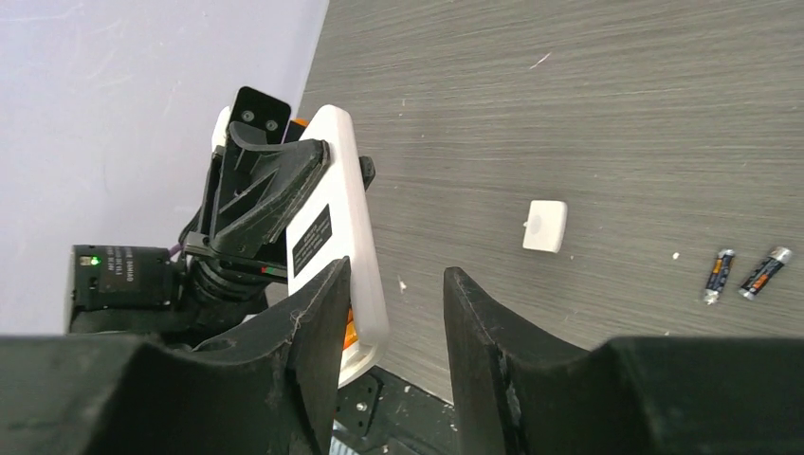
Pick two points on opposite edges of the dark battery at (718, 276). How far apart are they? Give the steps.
Actual span ≈ 4.3 cm
Edges: (709, 304), (728, 249)
Span in the image = √((728 − 709)² + (304 − 249)²) = 58 px
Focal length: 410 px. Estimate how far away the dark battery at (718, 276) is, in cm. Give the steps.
Distance from the camera = focal length × actual span ÷ span in the image = 410 × 4.3 ÷ 58 = 30.4 cm
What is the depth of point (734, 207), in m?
0.308
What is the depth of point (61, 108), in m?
0.524
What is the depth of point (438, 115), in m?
0.511
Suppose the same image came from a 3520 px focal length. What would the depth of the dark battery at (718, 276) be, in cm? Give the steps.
Distance from the camera = focal length × actual span ÷ span in the image = 3520 × 4.3 ÷ 58 = 261.0 cm
